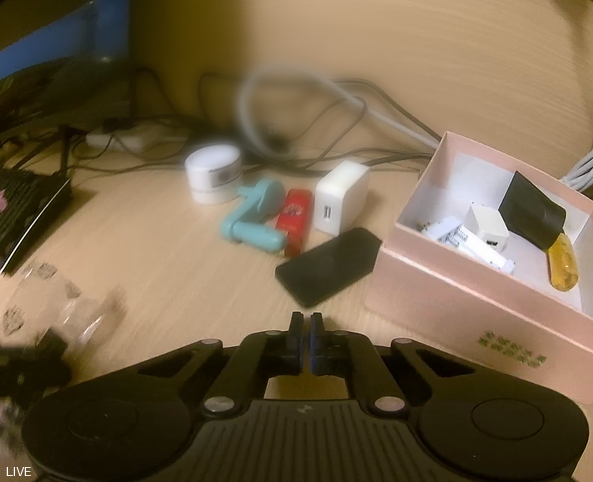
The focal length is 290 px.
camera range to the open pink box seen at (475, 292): 11.5 cm
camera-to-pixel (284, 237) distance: 19.5 cm
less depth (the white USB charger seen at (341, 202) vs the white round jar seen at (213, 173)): the white USB charger
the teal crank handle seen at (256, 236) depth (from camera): 19.8 cm
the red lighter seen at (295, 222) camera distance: 22.3 cm
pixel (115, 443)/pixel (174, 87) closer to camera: pixel (115, 443)
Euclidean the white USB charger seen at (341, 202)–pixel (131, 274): 16.7 cm
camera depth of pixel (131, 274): 19.6 cm
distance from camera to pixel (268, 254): 21.1 cm
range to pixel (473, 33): 19.7 cm
